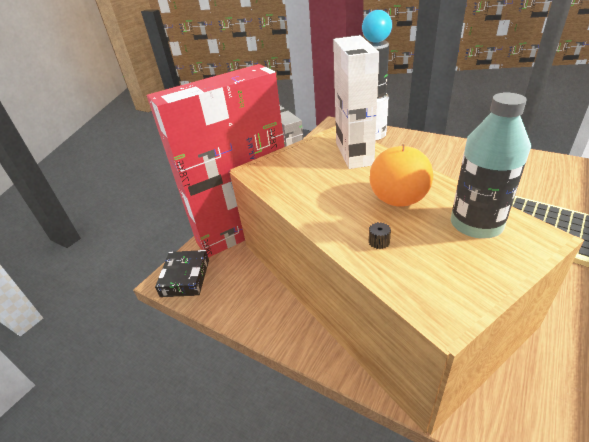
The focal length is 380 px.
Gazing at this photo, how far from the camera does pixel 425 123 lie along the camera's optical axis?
211.7 centimetres

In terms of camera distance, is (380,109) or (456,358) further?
(380,109)

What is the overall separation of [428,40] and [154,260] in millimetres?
1773

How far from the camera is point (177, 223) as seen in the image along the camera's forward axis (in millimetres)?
2265

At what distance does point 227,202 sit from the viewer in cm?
66.5

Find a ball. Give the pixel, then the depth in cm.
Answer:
[377,26], 82.0 cm

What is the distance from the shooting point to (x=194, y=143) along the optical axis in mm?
577

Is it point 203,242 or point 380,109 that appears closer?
point 203,242

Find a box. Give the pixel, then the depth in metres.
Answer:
(356, 99), 0.522 metres

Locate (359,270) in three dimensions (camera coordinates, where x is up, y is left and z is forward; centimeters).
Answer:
(-5.5, -7.2, 42.8)

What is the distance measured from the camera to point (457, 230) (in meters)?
0.463

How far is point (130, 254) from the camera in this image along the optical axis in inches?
82.30

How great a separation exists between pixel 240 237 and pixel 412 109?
1.694 m

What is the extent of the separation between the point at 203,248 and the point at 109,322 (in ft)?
4.311

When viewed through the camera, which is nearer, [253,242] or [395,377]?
[395,377]

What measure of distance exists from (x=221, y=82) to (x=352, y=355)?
434 mm

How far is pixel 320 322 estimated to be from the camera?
1.869ft

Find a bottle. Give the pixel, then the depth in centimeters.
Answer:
(491,169), 39.2 centimeters

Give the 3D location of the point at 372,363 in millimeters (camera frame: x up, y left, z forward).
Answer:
(-177, -97, 480)

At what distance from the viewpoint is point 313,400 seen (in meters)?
1.385
